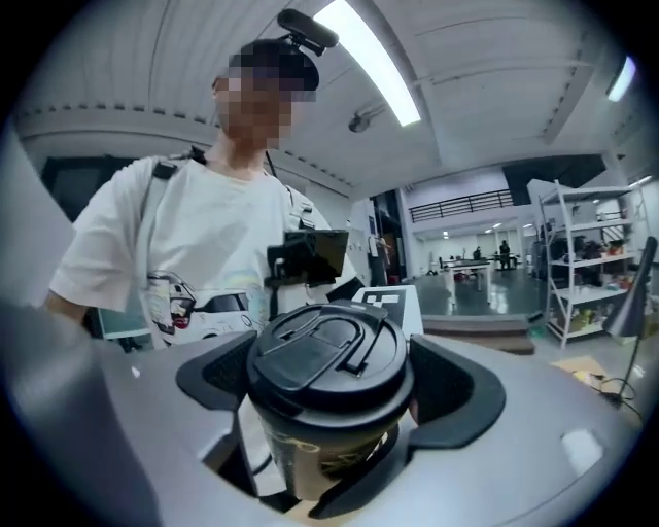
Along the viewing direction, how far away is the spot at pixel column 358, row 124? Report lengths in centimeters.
99.4 cm
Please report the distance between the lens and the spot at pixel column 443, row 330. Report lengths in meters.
1.799 m
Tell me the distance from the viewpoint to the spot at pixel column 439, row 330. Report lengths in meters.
1.831 m
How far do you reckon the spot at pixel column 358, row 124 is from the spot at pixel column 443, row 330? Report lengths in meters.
2.609 m
